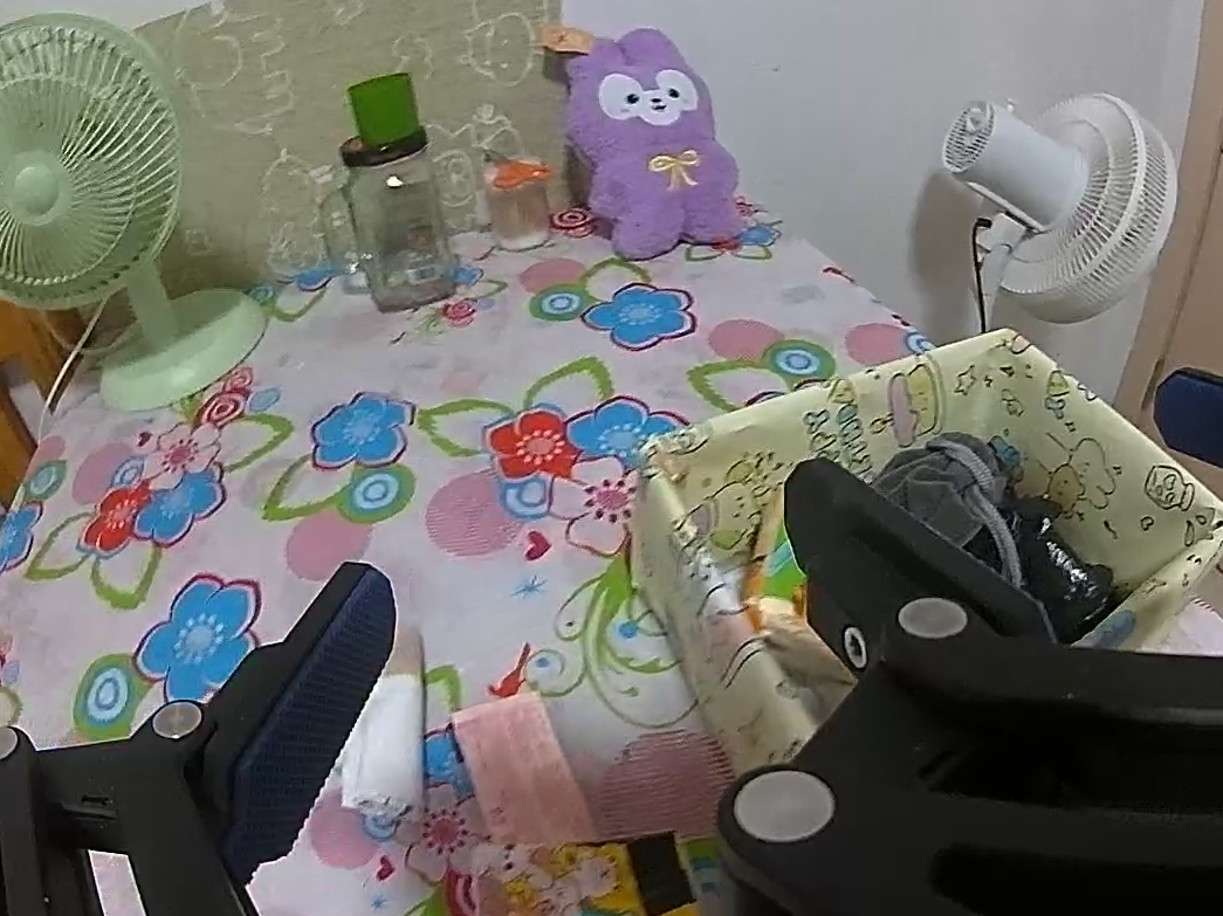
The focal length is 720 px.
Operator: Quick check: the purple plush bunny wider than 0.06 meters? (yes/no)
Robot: Yes
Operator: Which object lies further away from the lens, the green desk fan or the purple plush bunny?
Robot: The purple plush bunny
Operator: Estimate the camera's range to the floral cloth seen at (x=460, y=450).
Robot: 0.413 meters
